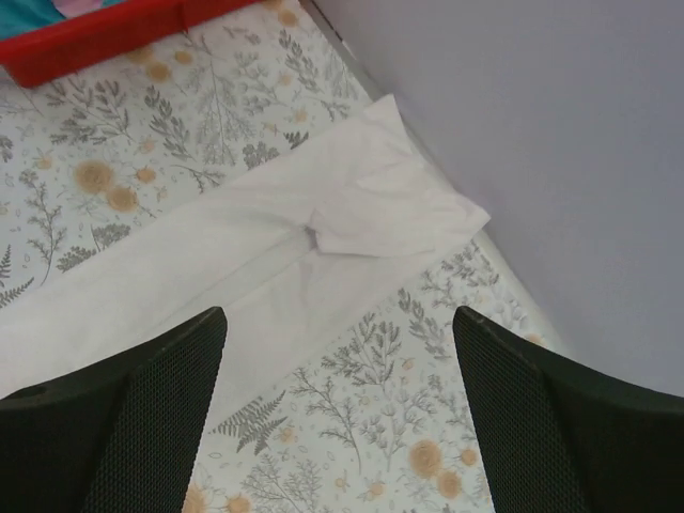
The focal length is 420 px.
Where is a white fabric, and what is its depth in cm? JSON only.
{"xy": [238, 250], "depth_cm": 48.8}
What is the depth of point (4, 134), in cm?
46.0
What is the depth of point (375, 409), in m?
0.479
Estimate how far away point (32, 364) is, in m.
0.409
